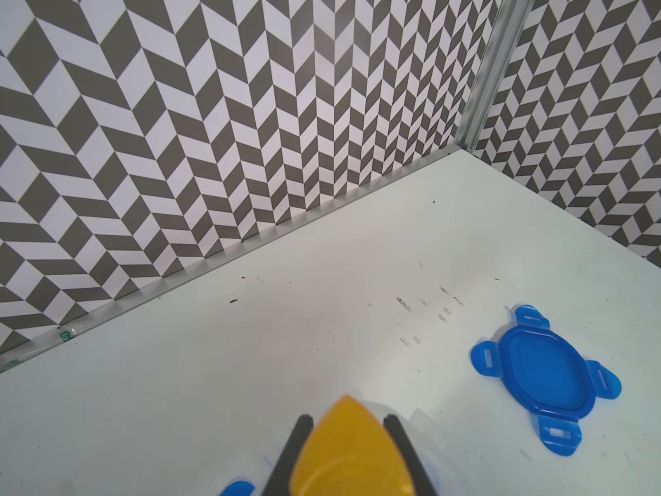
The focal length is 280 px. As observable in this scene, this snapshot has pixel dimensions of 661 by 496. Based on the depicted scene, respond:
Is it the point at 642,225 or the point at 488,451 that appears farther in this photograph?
the point at 642,225

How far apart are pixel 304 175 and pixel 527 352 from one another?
1.014ft

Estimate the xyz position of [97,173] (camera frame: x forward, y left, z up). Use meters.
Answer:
(0.245, 0.199, 0.058)

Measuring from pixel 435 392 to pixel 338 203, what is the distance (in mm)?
267

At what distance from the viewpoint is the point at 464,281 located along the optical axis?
1.048ft

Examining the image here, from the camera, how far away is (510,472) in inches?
7.87

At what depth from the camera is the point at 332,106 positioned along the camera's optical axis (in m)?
0.346

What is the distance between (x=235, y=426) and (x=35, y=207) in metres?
0.233

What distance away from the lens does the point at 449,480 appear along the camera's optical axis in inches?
7.73

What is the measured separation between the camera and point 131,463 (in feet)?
0.675

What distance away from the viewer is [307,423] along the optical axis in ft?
0.316

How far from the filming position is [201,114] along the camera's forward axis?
0.267 meters

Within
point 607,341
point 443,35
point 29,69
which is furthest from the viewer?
point 443,35

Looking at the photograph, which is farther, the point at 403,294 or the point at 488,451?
the point at 403,294

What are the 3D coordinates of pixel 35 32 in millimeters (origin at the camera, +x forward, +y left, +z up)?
(188, 186, 126)

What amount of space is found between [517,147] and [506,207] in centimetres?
16.9

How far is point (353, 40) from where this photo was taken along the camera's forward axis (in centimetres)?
31.7

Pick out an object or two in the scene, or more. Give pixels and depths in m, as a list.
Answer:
- loose blue lid (544, 377): 0.243 m
